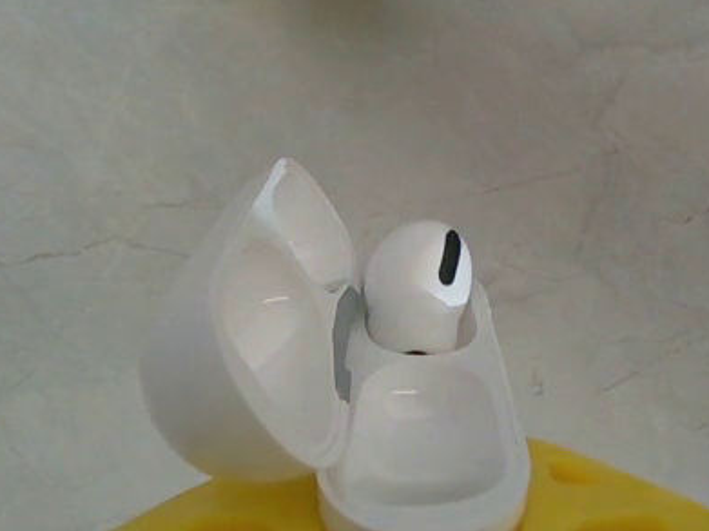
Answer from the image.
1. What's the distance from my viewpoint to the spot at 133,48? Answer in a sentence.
I'd estimate 27.8 cm.
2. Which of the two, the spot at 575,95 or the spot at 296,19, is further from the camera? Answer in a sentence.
The spot at 575,95 is further away.
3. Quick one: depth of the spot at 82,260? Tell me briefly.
About 23.2 cm.
